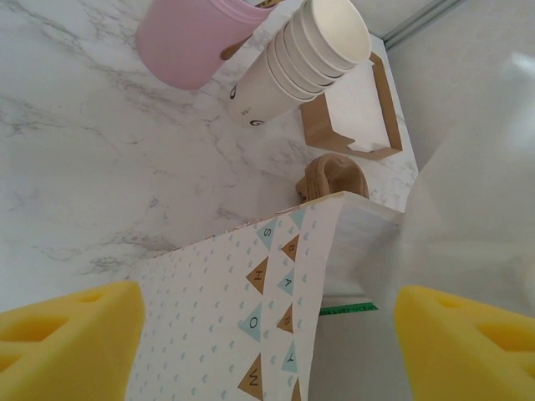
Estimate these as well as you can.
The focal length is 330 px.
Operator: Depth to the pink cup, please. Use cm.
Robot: ~34.6 cm
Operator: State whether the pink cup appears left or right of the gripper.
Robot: Left
